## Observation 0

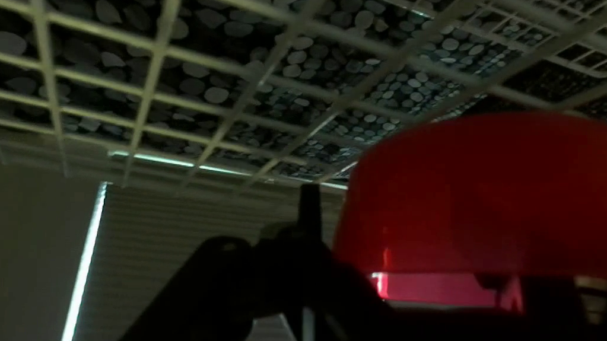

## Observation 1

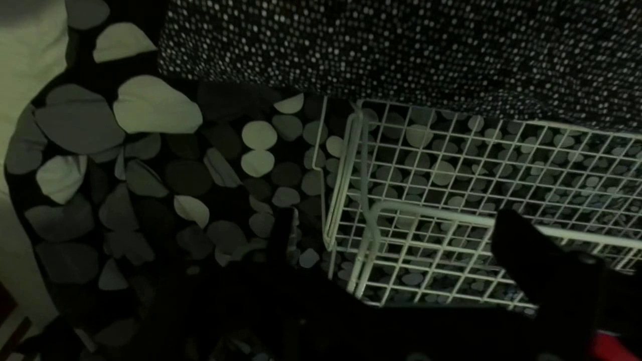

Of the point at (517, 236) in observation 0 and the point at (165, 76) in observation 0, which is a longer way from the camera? The point at (165, 76) in observation 0
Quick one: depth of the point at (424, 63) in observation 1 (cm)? Approximately 35.6 cm
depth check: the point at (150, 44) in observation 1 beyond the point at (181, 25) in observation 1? Yes
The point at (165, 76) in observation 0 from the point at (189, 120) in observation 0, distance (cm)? Approximately 2.7 cm
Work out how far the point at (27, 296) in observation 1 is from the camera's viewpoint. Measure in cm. Approximately 93.7 cm
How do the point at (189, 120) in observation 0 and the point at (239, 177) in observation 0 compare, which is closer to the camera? The point at (189, 120) in observation 0
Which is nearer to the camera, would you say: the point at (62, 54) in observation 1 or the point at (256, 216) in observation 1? The point at (62, 54) in observation 1
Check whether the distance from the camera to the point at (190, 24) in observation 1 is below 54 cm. Yes
